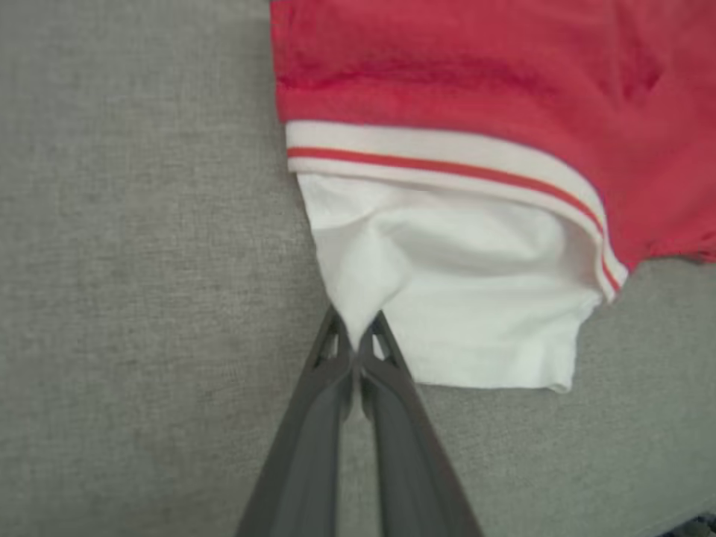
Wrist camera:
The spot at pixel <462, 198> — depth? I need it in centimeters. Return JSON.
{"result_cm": 13.0}
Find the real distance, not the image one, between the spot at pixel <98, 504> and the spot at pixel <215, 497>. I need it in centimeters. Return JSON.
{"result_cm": 3.3}
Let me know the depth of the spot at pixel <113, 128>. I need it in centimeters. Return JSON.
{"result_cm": 13.4}
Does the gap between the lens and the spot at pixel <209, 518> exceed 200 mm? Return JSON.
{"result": false}
